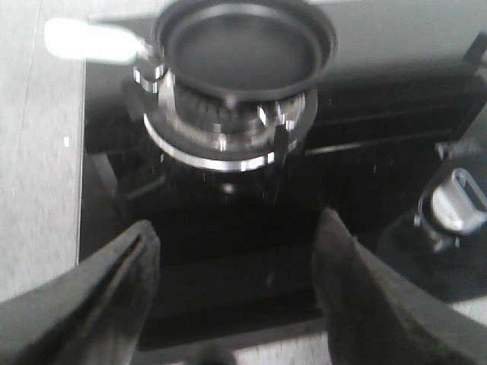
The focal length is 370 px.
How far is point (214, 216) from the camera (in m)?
0.32
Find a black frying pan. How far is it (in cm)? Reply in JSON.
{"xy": [237, 49], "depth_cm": 35.0}
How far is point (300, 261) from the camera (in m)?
0.30
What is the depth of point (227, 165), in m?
0.34
